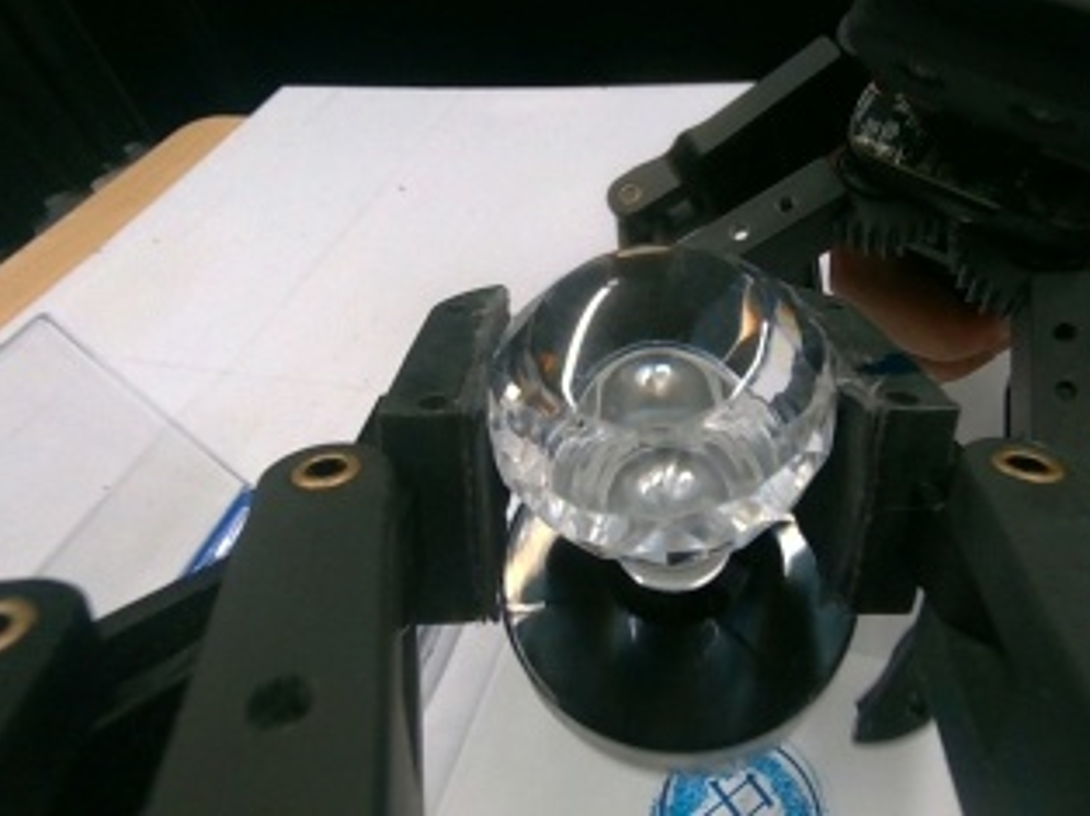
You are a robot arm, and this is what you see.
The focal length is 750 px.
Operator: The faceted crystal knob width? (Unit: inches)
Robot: 1.6
